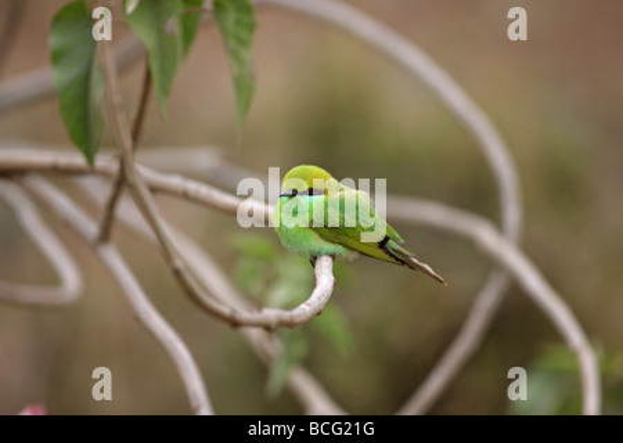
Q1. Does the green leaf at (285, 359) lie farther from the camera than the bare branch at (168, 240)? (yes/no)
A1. Yes.

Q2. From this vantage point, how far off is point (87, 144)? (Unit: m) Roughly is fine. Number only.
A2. 0.80

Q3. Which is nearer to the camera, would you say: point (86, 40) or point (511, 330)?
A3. point (86, 40)

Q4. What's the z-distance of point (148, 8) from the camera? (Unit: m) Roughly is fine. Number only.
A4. 0.77

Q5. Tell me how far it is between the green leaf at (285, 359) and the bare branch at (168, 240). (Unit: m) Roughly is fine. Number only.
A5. 0.31

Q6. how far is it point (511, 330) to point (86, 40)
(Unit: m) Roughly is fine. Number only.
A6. 0.86

